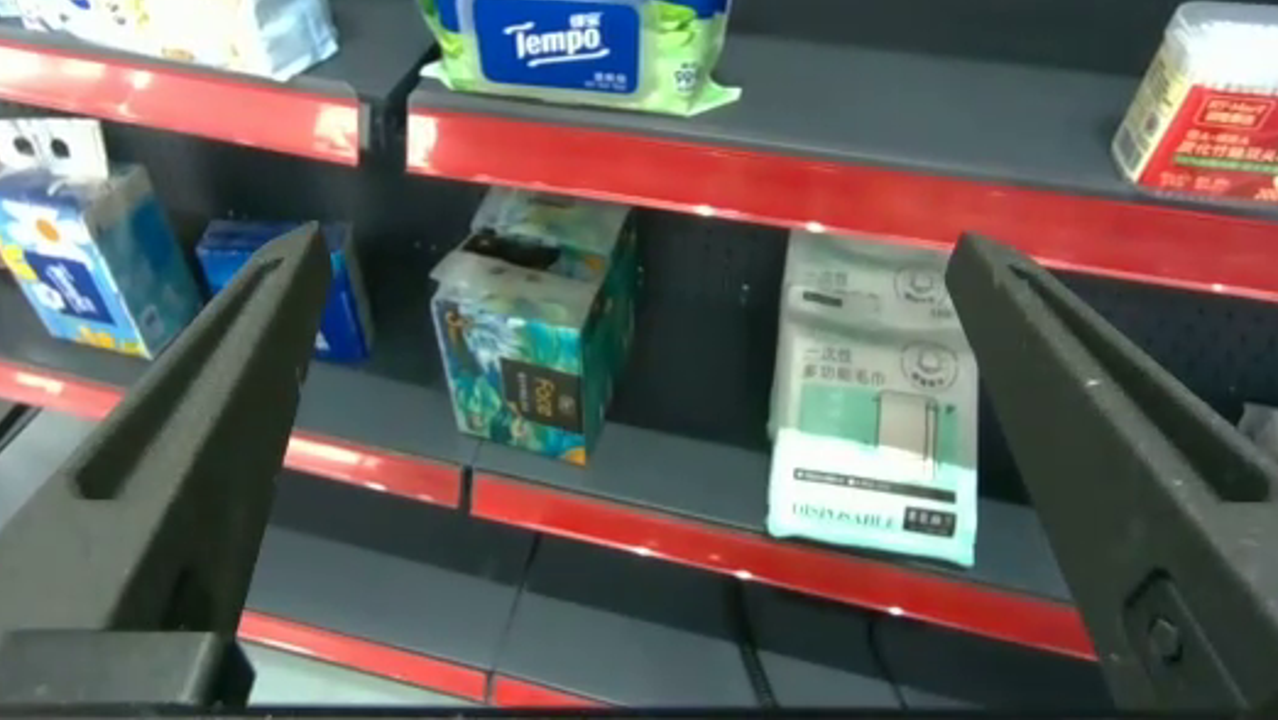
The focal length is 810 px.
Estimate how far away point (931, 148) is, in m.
0.446
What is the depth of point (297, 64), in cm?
49.6
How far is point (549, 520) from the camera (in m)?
0.724
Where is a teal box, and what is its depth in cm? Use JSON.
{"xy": [82, 231], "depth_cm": 71.0}
